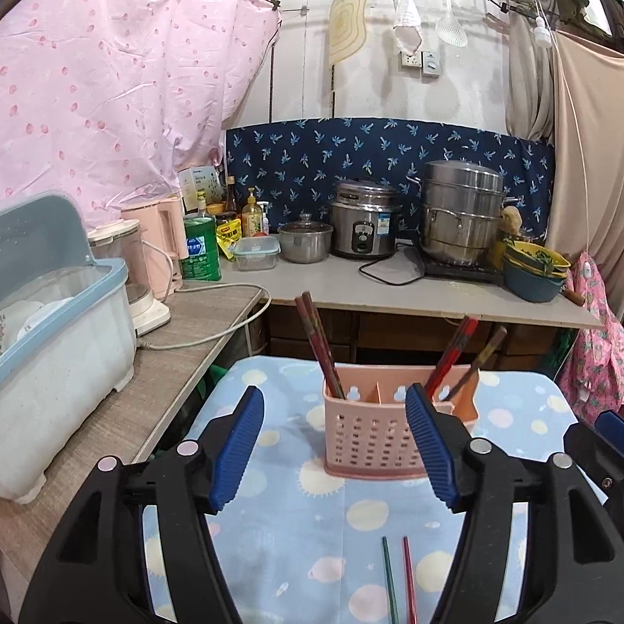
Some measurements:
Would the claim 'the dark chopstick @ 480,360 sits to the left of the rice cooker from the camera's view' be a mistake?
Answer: yes
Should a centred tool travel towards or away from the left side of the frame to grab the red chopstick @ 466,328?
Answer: away from
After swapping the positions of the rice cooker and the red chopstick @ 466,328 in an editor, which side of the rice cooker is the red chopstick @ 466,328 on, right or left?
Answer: left
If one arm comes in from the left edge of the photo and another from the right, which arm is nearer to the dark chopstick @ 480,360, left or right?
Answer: right
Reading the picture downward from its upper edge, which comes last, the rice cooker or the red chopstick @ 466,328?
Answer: the red chopstick
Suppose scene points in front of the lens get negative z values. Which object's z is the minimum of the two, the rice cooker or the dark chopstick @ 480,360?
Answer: the rice cooker
